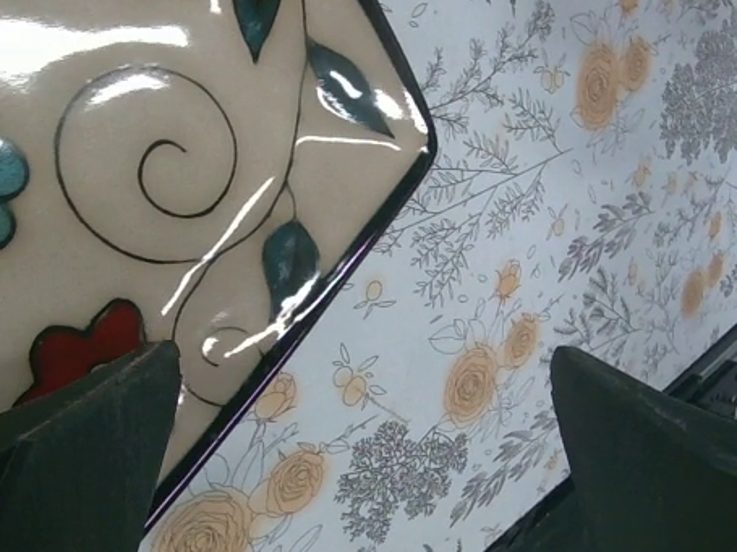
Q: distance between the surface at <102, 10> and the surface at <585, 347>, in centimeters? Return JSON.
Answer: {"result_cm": 32.4}
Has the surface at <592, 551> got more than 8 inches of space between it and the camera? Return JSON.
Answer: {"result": true}
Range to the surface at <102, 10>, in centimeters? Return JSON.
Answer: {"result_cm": 14.4}
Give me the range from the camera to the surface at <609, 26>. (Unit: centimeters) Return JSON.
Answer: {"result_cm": 33.5}
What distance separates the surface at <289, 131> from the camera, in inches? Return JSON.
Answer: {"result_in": 7.2}
